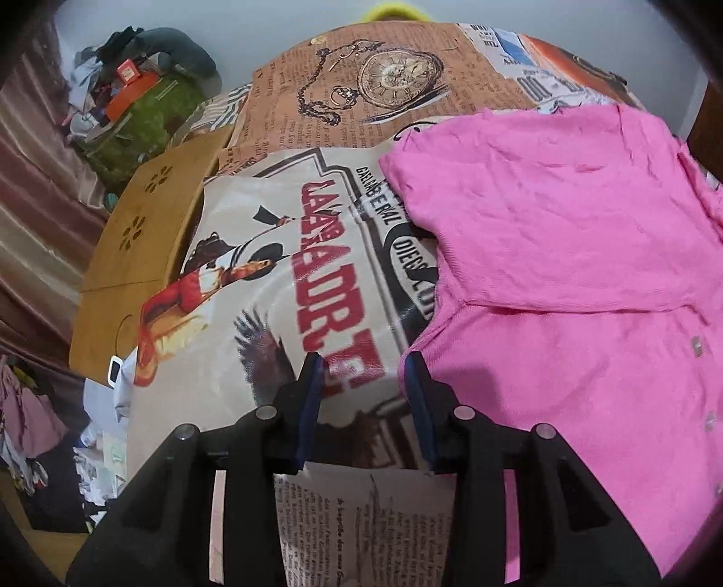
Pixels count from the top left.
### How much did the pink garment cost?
Can't tell from the photo

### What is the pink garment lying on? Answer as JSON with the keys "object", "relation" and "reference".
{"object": "pink garment", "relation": "on", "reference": "newspaper-print cover"}

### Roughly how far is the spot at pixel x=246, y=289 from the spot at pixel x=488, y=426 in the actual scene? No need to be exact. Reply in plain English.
Looks like 15 centimeters.

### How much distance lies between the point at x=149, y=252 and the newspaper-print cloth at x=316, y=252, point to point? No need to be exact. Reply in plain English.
My estimate is 33 centimeters.

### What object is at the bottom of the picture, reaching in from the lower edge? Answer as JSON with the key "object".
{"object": "black two-fingered gripper"}

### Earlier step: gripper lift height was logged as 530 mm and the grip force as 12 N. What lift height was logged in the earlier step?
530 mm

